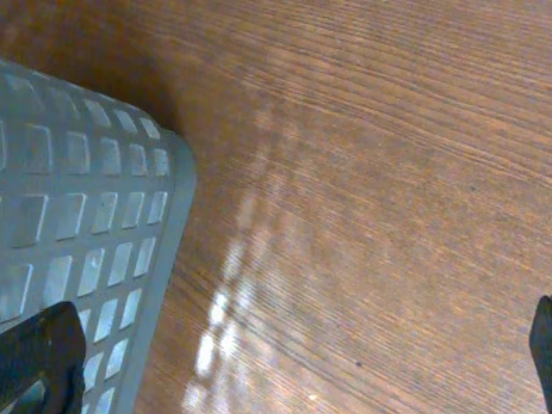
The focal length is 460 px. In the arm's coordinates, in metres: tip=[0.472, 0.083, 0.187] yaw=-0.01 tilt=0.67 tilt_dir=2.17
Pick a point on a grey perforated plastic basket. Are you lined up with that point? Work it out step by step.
Grey perforated plastic basket: at (27, 177)
Going straight down, the gripper lands at: (441, 246)
Error right in the picture ≈ -0.153 m
Error up in the picture ≈ 0.034 m
Picture right, in the arm's axes = (cos(yaw), sin(yaw)) = (cos(-0.01), sin(-0.01)) = (1.000, -0.010)
Picture up, in the arm's axes = (-sin(yaw), cos(yaw)) = (0.010, 1.000)
Move = error right × picture right + error up × picture up = -0.153 × (1.000, -0.010) + 0.034 × (0.010, 1.000) = (-0.153, 0.036) m
Goal = tip + move = (0.472, 0.083) + (-0.153, 0.036) = (0.319, 0.119) m
Distance to move = √((-0.153)² + 0.036²) = 0.157 m
Lined up (within 0.02 m)? 0.157 ≥ 0.02, so no
